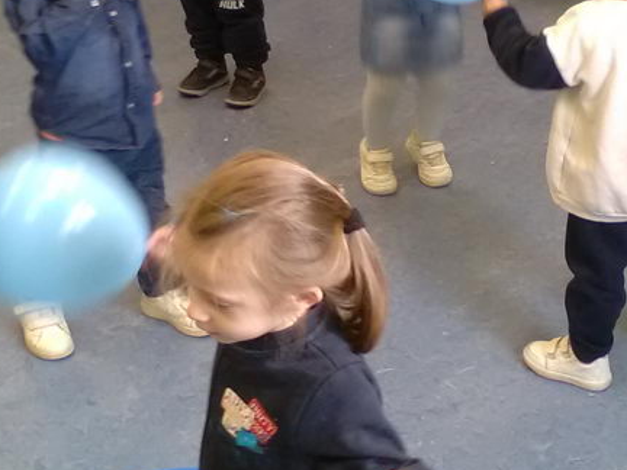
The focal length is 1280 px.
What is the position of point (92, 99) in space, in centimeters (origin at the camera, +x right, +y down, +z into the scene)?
(-44, -27, 256)

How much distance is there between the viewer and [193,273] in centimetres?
143

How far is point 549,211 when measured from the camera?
3.43 m

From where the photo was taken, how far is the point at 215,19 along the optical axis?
400 centimetres

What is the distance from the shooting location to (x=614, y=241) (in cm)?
255

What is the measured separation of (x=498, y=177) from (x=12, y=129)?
4.82ft

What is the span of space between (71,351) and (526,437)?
1.03 metres

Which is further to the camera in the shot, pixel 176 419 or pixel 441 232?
pixel 441 232

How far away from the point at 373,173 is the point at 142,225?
1.65 m

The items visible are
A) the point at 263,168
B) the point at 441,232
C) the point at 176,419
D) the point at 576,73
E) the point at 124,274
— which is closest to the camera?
the point at 263,168

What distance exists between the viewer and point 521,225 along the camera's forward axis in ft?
11.0

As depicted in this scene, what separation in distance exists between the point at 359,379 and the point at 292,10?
331 cm

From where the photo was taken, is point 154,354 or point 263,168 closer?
point 263,168

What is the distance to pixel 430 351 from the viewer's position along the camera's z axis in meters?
2.92

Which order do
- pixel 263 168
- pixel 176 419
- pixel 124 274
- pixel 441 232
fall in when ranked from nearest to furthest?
1. pixel 263 168
2. pixel 124 274
3. pixel 176 419
4. pixel 441 232

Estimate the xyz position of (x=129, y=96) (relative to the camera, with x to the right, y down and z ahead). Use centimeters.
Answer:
(-37, -28, 260)

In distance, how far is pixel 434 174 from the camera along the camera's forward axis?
352 centimetres

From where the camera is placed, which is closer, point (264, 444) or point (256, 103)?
point (264, 444)

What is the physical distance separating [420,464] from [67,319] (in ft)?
5.75

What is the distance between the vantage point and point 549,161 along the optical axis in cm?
252

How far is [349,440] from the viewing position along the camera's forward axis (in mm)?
1450

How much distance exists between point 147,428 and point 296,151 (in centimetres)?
124

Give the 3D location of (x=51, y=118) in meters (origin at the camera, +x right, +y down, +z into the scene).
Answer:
(-0.53, -0.24, 2.59)
